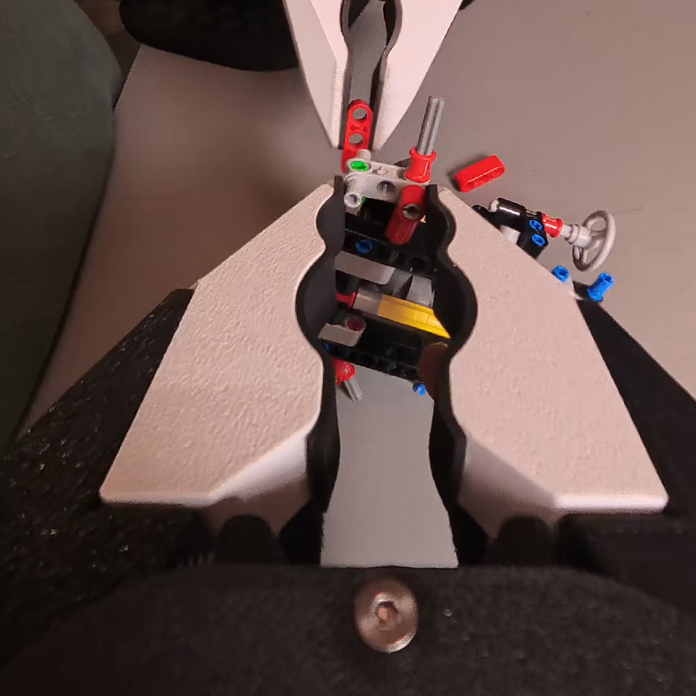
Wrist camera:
How far away from the viewer does the surface at [133, 432] sit (cm)?
7.6cm
quick q: the surface at [500, 66] under 50cm from the cam? Write 1 for yes and 0 for no.
1
Is the surface at [81, 78] or the surface at [454, 286] the nearer one?
The surface at [454, 286]
How far from the surface at [96, 8] is the surface at [408, 249] (cm)?
38.9cm
From where this photo was taken, how far away is the surface at [408, 249] (cm)?
15.4cm
Can you estimate how far the surface at [133, 432] is from the surface at [81, 78] (cm)?
30.3cm
Give me the depth of the surface at [114, 105]. Use cm.
33.4cm
How far away does the surface at [96, 8] sit from the point where this was shot (cm)?
38.3cm
